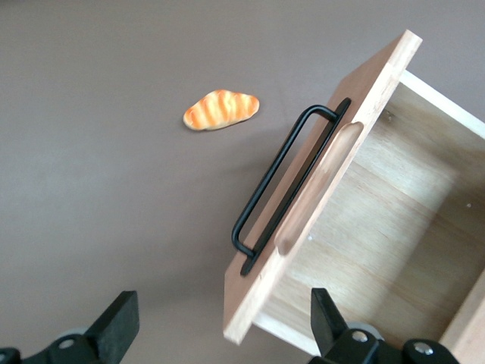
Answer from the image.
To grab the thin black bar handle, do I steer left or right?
right
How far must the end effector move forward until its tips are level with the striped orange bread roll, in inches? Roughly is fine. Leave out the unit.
15
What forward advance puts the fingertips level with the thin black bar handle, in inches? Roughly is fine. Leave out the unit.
4
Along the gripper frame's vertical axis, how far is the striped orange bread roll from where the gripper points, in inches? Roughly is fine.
up by 5
